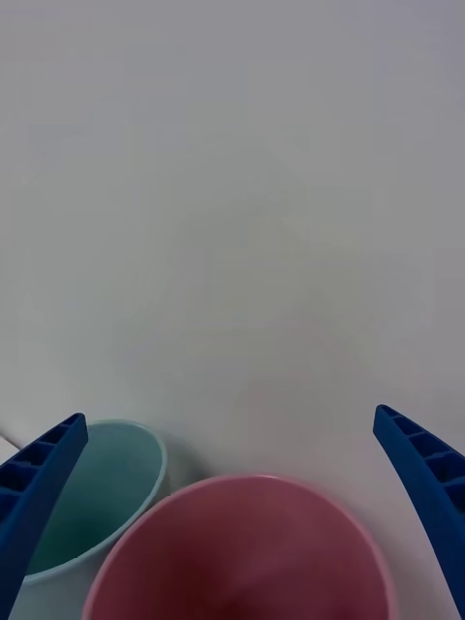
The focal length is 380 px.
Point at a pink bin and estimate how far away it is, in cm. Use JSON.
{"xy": [247, 547], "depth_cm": 29.4}
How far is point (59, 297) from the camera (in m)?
0.42
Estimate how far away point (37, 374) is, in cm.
54.4
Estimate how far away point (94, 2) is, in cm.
25.9
